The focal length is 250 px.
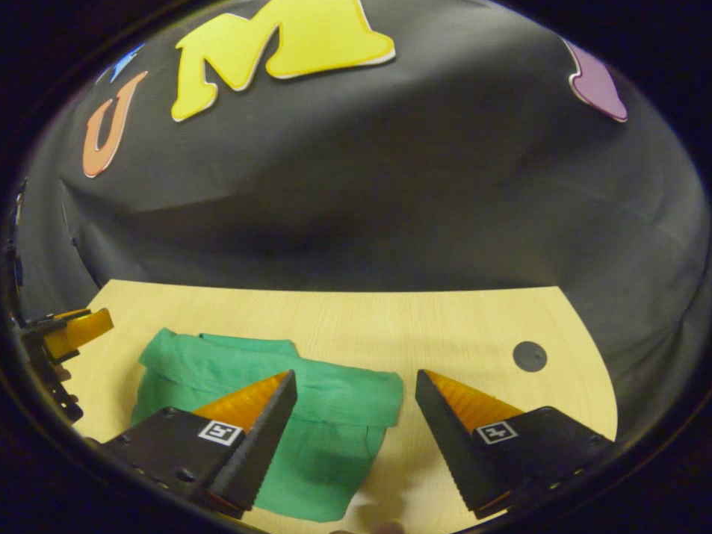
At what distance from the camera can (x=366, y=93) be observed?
0.634 ft

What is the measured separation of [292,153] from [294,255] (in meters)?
0.177

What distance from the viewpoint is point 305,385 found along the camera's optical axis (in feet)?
0.756

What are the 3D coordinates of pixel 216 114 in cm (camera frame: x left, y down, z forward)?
(18.9, -23.7, 21.7)

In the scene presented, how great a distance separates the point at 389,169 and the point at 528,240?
0.234 m

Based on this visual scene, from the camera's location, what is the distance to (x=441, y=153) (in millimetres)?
234

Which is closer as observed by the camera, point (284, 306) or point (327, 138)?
point (327, 138)

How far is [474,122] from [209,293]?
50.3 centimetres

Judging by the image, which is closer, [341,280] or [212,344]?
[212,344]

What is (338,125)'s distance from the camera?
22.5cm

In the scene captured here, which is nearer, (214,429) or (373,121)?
(214,429)

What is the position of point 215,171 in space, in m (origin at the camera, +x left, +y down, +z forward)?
(0.202, -0.159, 0.278)

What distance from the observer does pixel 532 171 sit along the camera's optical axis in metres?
0.218

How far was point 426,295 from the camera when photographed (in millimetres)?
355

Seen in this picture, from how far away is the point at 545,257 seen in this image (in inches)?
11.74

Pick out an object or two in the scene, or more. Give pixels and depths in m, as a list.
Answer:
- table (399,327): 0.306 m

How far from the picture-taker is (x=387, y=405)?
209 mm

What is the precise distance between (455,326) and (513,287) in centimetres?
15.6
